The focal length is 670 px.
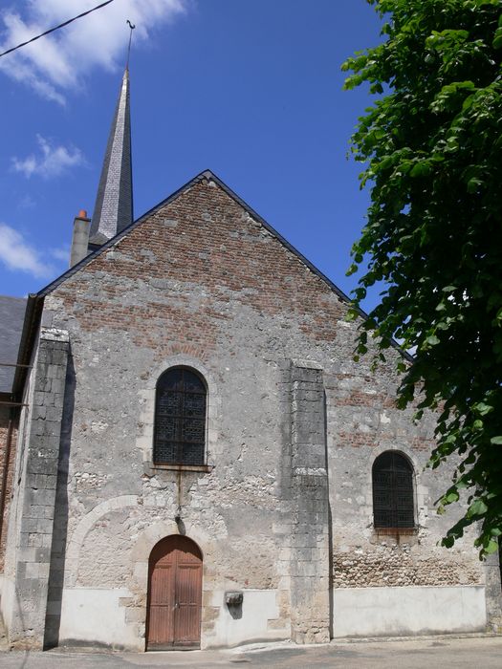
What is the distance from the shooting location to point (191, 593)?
10.8 meters

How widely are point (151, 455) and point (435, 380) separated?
6.08m

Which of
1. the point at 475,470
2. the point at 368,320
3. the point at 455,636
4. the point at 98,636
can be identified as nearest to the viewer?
the point at 475,470

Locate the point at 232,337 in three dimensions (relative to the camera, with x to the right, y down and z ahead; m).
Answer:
(-0.33, 0.06, 12.16)

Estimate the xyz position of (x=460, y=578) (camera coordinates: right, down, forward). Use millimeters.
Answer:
(3911, 4562, 12484)

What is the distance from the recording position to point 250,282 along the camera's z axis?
12.6m

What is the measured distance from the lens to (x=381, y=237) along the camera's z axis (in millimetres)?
7152

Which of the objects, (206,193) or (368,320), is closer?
(368,320)

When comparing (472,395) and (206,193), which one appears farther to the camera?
(206,193)

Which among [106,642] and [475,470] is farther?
[106,642]

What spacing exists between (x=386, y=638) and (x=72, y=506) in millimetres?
5843

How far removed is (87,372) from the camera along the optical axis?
11.1 metres

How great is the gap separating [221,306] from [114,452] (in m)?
3.28

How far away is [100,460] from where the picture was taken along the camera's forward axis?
1077 centimetres

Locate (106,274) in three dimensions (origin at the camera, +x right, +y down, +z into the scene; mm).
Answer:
(-2528, -1046, 11703)

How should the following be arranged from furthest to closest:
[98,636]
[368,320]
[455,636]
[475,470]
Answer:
[455,636] → [98,636] → [368,320] → [475,470]

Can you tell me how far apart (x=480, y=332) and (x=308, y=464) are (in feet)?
20.0

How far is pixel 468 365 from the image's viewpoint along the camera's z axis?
6035 mm

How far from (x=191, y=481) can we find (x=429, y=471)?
4773 millimetres

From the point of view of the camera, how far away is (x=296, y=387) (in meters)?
12.0

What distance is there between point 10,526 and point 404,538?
24.1ft

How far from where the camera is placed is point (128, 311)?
38.3 feet

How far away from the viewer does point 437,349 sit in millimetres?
6254
